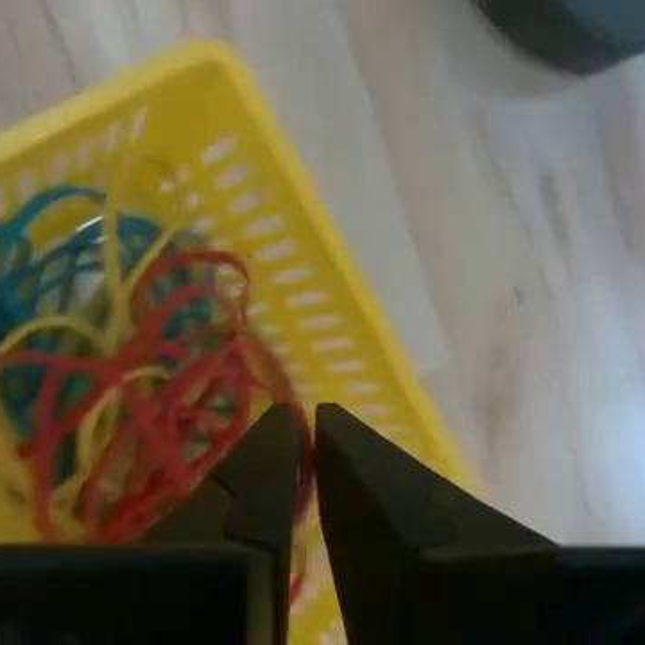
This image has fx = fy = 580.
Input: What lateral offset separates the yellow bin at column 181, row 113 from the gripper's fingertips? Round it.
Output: Maybe 3 centimeters left.
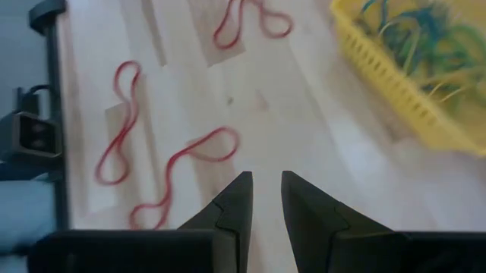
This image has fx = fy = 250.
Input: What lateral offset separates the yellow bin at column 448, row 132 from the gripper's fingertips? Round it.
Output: Maybe 12 centimeters right.
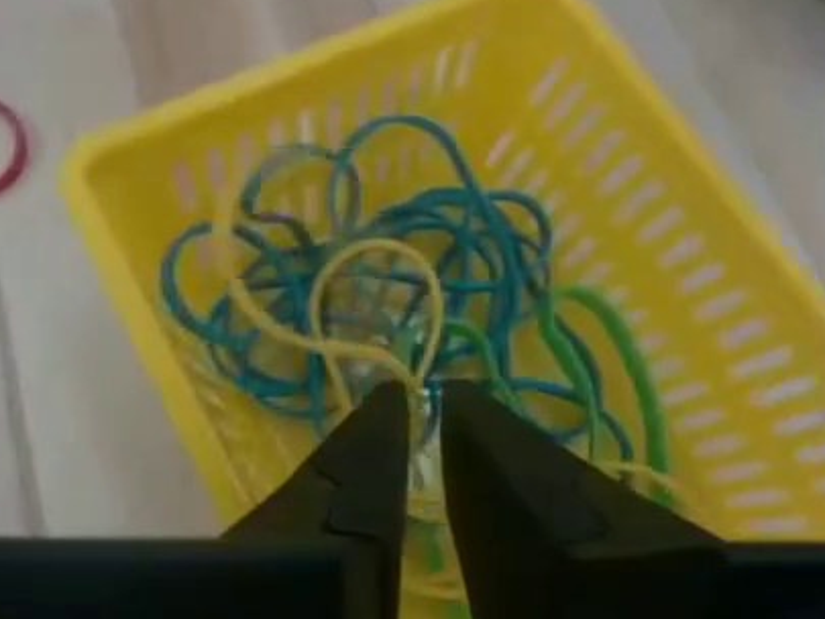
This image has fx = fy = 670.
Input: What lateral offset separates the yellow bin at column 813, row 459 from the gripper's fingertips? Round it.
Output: Maybe 8 centimeters right.
